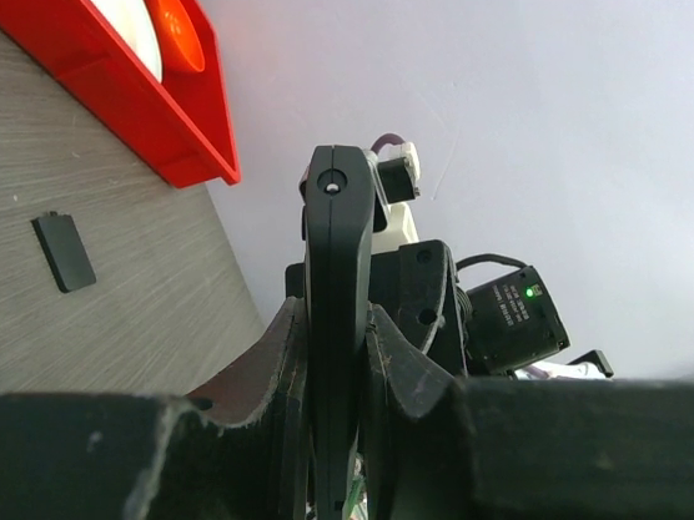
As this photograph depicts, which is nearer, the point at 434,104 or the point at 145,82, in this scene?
the point at 145,82

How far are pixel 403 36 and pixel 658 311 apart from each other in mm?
580

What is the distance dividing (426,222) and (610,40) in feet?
1.189

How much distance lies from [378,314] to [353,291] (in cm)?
3.3

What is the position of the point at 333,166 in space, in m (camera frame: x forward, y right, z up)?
(0.098, -0.003, 0.019)

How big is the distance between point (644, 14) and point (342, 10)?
41.9 centimetres

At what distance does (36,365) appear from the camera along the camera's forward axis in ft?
0.998

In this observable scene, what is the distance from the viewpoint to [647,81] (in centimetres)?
68.7

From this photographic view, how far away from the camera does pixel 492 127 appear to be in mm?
717

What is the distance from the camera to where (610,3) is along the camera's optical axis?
0.665 meters

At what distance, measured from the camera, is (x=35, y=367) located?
0.303m

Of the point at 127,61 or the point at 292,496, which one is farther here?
the point at 127,61

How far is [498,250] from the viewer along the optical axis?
2.499ft

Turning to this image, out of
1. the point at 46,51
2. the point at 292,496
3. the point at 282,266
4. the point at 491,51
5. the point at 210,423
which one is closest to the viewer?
the point at 210,423

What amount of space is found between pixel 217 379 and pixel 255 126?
69.6 centimetres

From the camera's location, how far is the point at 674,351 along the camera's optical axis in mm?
785

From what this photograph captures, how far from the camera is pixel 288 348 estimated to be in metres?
0.102

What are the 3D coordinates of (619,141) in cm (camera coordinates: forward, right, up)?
(71.0, 40.0, 17.4)

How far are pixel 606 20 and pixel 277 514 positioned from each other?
0.799m

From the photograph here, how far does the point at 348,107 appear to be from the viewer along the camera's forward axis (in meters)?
0.722

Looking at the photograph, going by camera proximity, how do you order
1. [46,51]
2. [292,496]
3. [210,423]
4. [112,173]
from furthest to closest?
[112,173] > [46,51] > [292,496] > [210,423]

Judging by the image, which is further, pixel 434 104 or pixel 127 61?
pixel 434 104

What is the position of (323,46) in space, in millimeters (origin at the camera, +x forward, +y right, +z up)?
(704, -34, 310)
